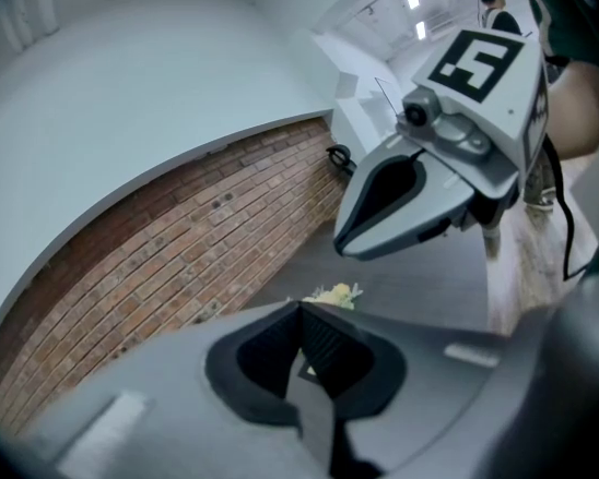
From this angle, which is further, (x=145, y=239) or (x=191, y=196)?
(x=191, y=196)

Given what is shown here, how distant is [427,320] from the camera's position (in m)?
0.280

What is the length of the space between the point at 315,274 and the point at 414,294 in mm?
363

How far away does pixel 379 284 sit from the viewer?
0.433 metres

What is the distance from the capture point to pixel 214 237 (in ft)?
2.204

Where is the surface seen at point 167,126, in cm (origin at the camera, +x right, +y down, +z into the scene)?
(-50.5, -42.5, 43.8)

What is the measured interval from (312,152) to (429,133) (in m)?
1.099

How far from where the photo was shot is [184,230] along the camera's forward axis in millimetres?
595

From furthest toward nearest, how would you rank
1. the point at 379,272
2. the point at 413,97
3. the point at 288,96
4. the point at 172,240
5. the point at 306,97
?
1. the point at 306,97
2. the point at 288,96
3. the point at 172,240
4. the point at 379,272
5. the point at 413,97

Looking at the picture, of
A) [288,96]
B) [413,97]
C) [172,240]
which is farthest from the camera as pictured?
[288,96]

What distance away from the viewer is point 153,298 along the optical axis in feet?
1.663

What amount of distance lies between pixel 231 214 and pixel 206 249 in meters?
0.194

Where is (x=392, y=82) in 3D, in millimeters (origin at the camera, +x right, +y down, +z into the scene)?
(1621, -2582, 1854)

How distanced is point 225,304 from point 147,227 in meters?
0.461

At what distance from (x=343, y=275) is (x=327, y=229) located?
1.368ft

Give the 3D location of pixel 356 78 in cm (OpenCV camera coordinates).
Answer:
(51.8, -137.5, 100.4)

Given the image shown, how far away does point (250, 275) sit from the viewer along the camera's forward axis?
75.9 cm

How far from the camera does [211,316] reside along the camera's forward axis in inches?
25.06

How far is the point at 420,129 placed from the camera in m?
0.094

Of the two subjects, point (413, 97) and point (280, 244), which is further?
point (280, 244)

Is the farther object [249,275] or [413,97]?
[249,275]

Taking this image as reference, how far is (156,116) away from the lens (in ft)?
1.332

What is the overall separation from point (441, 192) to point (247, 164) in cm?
85.4
